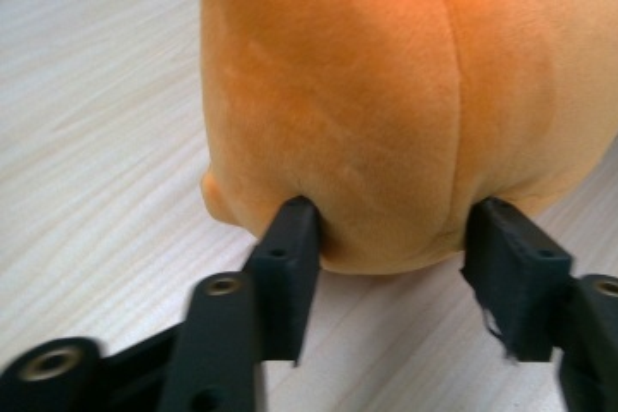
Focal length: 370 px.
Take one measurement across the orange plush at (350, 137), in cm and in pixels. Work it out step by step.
Real span: about 10.5 cm
Edge pixels: (208, 137), (611, 137)
Apparent span = 611 - 208 = 403 px
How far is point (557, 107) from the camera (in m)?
0.092
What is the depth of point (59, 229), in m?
0.166
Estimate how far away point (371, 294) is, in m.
0.145
